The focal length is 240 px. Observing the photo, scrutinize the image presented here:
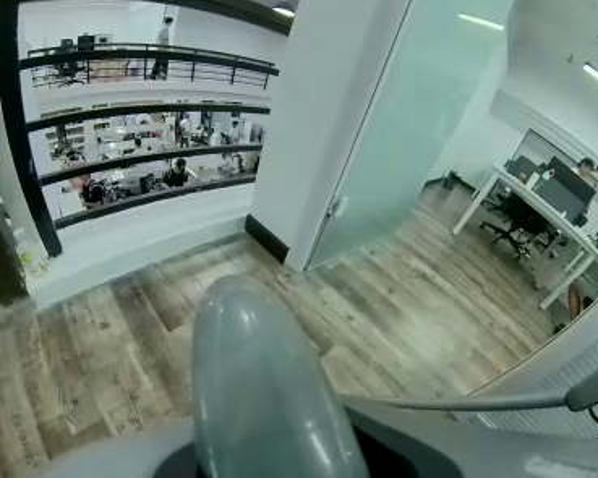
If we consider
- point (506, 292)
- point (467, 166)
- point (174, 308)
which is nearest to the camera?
point (174, 308)

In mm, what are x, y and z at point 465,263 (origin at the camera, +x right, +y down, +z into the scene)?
(1362, 160, 1782)

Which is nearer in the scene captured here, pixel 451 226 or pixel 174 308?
pixel 174 308

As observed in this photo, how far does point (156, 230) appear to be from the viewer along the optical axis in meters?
0.939

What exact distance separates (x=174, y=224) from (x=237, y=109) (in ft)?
1.825

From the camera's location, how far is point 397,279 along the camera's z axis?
1.305m

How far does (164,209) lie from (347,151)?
2.735 feet

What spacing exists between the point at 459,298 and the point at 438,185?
3017 mm

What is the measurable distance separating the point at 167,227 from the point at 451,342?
142.7 cm

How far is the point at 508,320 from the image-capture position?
4.432 feet

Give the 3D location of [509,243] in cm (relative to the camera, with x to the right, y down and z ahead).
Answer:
(290.1, -3.6, 280.9)

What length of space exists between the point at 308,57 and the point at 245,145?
18.67 inches

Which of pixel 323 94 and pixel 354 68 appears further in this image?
pixel 323 94

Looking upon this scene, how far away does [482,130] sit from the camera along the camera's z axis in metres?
4.100

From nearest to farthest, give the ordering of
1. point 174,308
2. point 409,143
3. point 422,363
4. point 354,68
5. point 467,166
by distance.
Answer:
1. point 354,68
2. point 174,308
3. point 422,363
4. point 409,143
5. point 467,166

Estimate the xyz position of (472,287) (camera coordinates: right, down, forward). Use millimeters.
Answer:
(1233, 307, 1510)

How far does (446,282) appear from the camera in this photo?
1.446m

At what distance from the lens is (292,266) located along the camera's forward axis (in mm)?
1118

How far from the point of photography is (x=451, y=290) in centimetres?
138.9

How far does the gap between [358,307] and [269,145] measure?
2.612 ft

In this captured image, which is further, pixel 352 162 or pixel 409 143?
pixel 409 143

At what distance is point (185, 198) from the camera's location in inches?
46.41

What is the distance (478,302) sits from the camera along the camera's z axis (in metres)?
1.395
